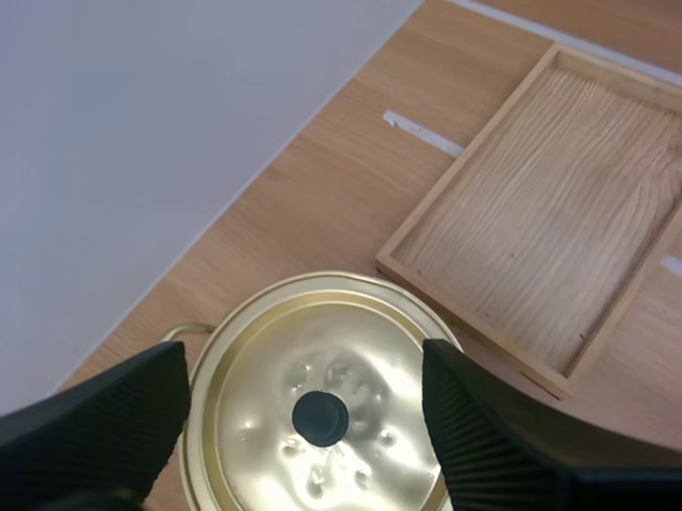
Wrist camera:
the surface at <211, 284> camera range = 352 mm
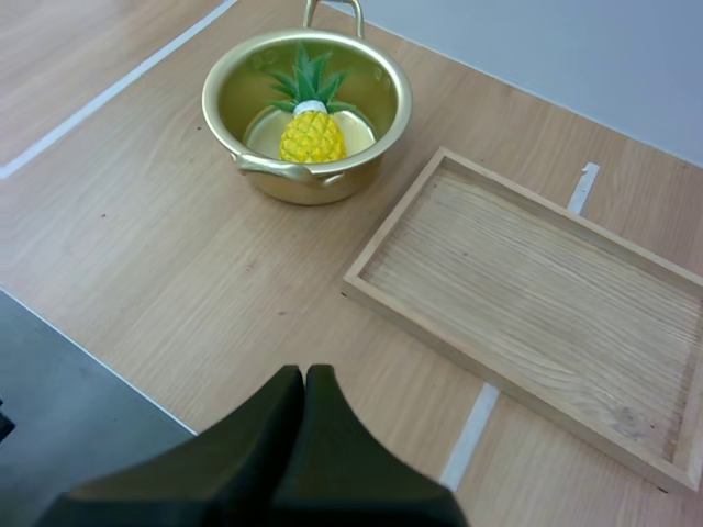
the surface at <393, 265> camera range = 340 mm
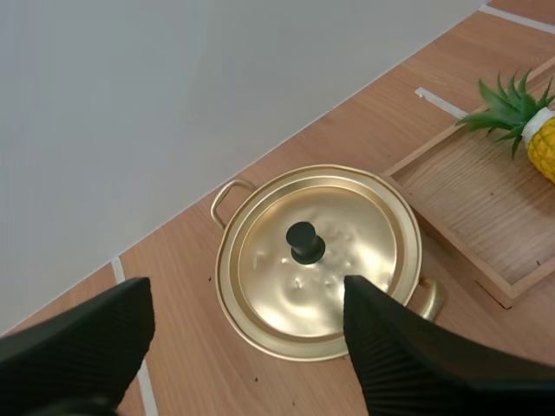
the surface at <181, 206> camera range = 482 mm
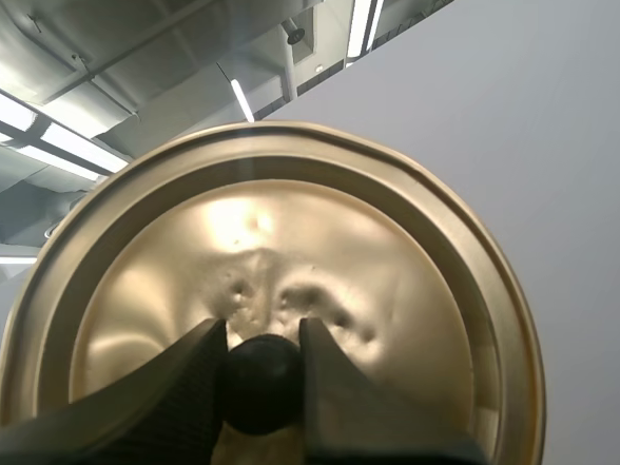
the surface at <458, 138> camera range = 390 mm
